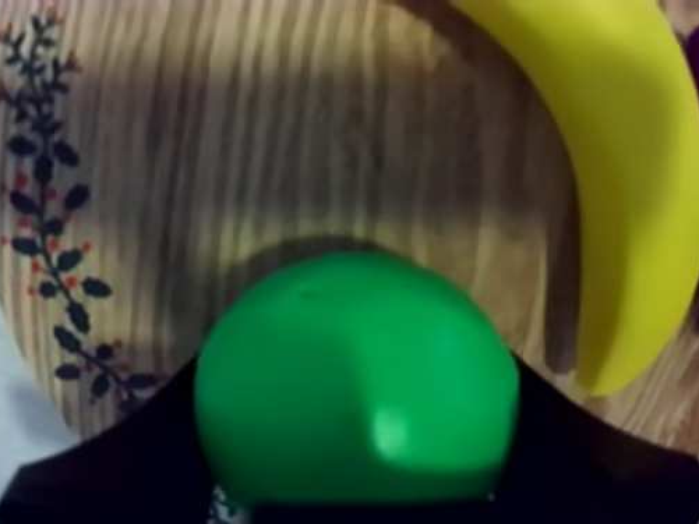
> What's the depth of the point at 113,98 in this frame? Give it in inches.
roughly 4 inches
> Distance of the point at 43,349 from the lens? Give it in inches.
roughly 5 inches
> distance from camera to the point at 634,220? Give it in inches.
roughly 4 inches
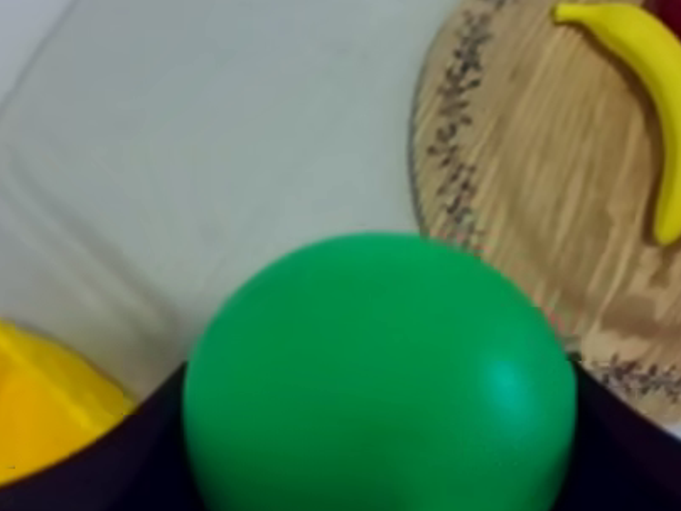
> What's the depth of the point at 5,120 in this frame? Give it in inches.
roughly 18 inches
> Distance of the point at 563,233 from the lens? Give it in inches.
roughly 15 inches
> distance from camera to the point at 250,88? Give it in inches.
roughly 16 inches
